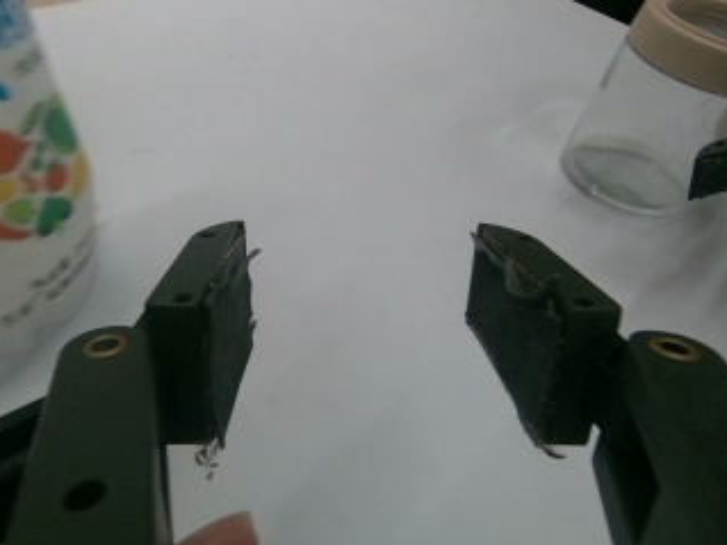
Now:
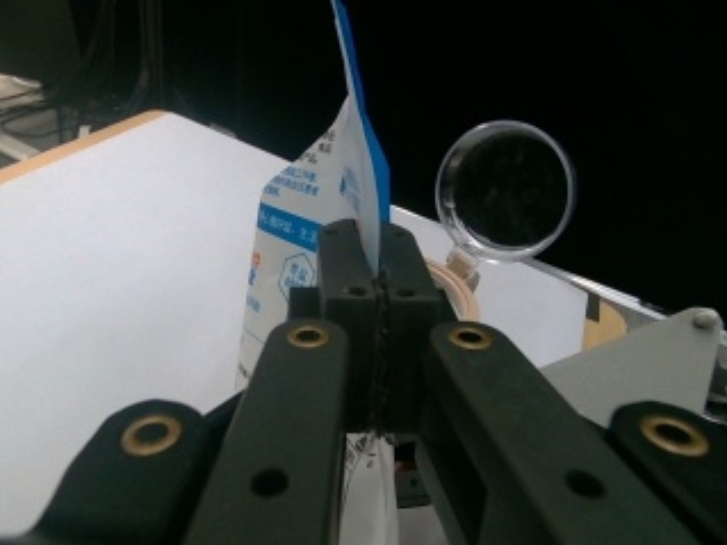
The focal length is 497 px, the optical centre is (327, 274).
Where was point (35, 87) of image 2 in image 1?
out of view
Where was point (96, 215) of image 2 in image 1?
out of view
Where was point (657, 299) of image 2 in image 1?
out of view
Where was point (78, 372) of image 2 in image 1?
[332, 94]
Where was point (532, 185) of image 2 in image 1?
out of view
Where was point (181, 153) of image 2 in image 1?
out of view
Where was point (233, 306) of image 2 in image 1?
[480, 83]
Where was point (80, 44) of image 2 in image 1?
out of view
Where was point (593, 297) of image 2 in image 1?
out of view
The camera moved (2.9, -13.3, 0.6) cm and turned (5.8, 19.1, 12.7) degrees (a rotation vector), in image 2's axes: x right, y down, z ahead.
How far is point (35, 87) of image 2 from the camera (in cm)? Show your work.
Same point in image 1: out of view, so can't triangulate
Estimated depth ~ 194.7 cm
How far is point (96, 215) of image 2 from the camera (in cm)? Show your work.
Same point in image 1: out of view, so can't triangulate
Estimated depth ~ 42.5 cm
